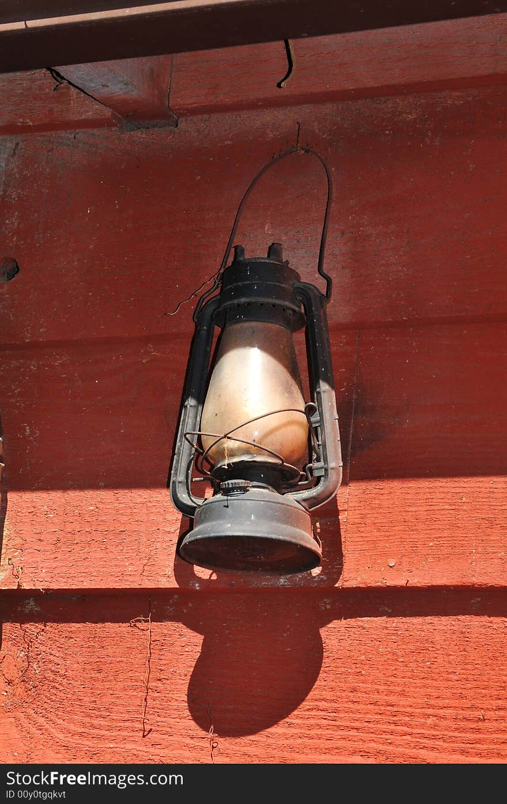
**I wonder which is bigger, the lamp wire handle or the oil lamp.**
the oil lamp

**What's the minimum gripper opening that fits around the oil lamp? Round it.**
~13 centimeters

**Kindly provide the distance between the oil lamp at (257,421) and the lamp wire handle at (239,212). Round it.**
~26 centimeters

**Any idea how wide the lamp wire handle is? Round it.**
~11 centimeters

